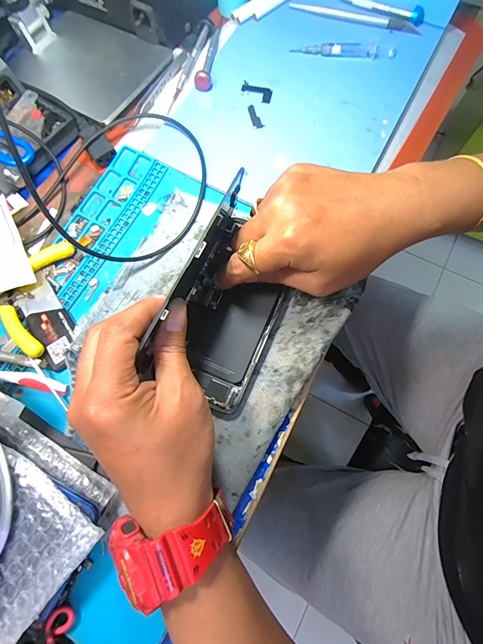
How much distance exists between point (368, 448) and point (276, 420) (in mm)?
387

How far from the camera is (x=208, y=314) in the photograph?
281mm

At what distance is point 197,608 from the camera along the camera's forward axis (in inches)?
7.30

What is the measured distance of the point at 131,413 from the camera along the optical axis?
0.585 feet

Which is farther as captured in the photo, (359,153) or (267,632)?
(359,153)

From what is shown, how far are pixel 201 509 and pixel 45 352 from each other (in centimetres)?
17.9

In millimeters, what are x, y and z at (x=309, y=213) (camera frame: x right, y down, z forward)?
(44, -70, 216)

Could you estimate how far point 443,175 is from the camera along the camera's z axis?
0.744 ft

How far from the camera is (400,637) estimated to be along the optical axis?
0.38 metres

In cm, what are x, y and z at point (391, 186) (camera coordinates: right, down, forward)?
(10.1, -9.1, 22.6)

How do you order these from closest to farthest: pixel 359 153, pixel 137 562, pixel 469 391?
pixel 137 562 → pixel 359 153 → pixel 469 391

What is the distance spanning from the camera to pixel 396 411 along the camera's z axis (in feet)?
1.80

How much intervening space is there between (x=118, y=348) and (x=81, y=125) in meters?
0.28

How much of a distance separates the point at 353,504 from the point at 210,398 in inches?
12.77

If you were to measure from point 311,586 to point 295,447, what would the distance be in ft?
1.86

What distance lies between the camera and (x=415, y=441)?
534mm

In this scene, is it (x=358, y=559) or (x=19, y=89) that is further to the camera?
(x=358, y=559)

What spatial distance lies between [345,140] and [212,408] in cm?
28.6

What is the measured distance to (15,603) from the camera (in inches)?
7.93

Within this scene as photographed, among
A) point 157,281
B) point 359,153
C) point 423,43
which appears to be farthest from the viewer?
point 423,43

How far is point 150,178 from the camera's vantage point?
1.056 feet

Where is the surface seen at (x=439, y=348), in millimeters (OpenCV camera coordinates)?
(282, 38, 483)
